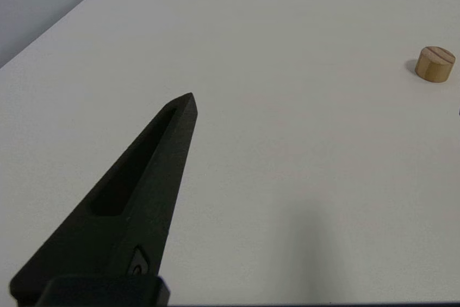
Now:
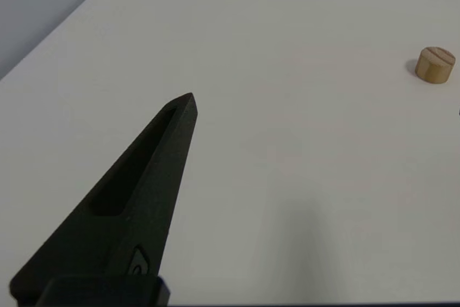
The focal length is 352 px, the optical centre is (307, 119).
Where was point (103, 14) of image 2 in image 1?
[104, 11]
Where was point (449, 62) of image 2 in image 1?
[449, 61]
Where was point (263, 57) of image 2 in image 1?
[264, 55]
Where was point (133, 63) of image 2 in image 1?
[133, 58]
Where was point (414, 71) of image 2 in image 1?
[413, 70]
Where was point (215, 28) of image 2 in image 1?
[216, 26]
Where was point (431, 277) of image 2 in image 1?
[432, 270]
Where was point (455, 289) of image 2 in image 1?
[456, 282]
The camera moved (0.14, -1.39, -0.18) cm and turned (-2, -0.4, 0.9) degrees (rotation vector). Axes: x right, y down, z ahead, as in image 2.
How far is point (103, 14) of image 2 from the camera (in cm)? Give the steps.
In image 1: (104, 11)
Lens distortion: small
With the camera's turn undone = (104, 11) rotated by (2, 0.4, -0.9) degrees = (103, 1)
Shift in y = 1 − 14 = -13 px
Pixels from centre = 1 − 119 = -118 px
Depth = (focal length × move down − pixels from centre × move ahead) / shift = (352 × (-1.39) − (-118) × (-0.18)) / (-13) = (-489.28 − 21.24) / (-13) = -510.52 / (-13) = 39.3 cm
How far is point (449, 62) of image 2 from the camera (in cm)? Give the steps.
In image 1: (449, 61)
Lens distortion: small
With the camera's turn undone = (449, 61) rotated by (2, 0.4, -0.9) degrees = (452, 46)
Shift in y = 46 − 62 = -16 px
Pixels from centre = 46 − 119 = -73 px
Depth = (focal length × move down − pixels from centre × move ahead) / shift = (352 × (-1.39) − (-73) × (-0.18)) / (-16) = (-489.28 − 13.14) / (-16) = -502.42 / (-16) = 31.4 cm
